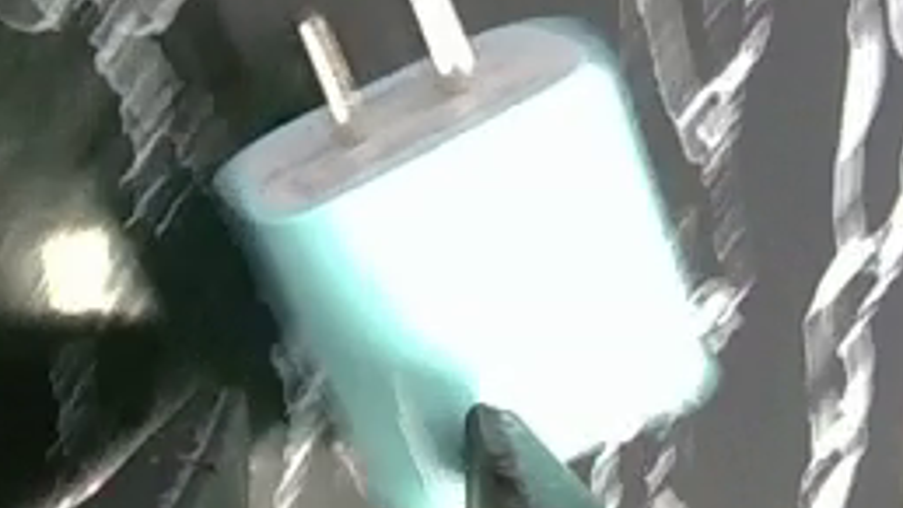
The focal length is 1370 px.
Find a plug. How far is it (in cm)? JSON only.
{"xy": [474, 264], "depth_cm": 14.6}
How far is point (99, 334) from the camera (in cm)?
15.0
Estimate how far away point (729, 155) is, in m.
0.23
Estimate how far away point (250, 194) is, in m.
0.15
